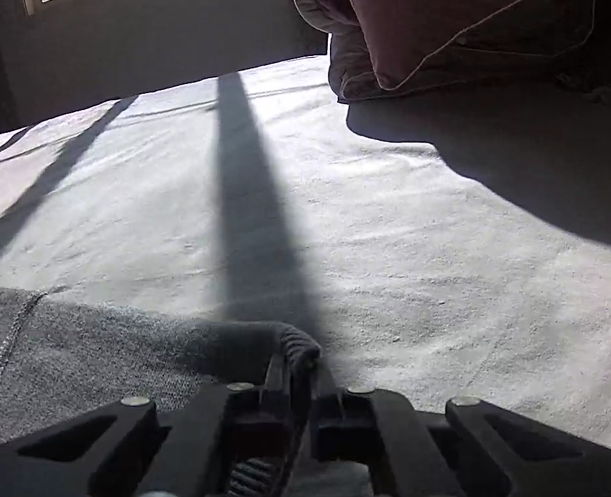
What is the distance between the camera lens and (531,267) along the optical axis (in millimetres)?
260

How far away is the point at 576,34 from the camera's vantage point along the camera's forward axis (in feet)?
2.00

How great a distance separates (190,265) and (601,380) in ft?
0.88

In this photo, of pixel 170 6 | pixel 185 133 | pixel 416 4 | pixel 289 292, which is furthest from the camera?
pixel 170 6

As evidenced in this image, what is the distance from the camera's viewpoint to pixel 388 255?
298 millimetres

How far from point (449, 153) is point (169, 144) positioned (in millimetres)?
409

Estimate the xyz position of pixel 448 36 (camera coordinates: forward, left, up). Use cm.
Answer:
(51.7, -16.9, 25.1)

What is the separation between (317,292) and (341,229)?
0.07 metres

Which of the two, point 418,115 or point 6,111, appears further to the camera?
point 6,111

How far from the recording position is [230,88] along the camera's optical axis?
3.358 feet

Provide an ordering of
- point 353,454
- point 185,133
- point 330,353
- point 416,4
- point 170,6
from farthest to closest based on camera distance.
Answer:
point 170,6 > point 185,133 > point 416,4 > point 330,353 > point 353,454

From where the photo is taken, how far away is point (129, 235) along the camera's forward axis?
1.317 ft

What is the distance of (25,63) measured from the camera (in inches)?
82.35

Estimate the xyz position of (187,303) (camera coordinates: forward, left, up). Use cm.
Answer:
(29.2, 7.3, -3.4)

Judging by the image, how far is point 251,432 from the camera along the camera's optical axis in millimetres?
91

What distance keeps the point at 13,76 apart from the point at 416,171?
2.51 meters

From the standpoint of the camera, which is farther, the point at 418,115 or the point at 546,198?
the point at 418,115

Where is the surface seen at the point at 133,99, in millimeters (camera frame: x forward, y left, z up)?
(1224, 473, 409)

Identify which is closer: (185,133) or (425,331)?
(425,331)

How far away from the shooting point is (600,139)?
401 millimetres

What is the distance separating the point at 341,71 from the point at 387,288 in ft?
1.79

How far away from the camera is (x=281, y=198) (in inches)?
15.98

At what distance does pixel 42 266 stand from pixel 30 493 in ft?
1.25
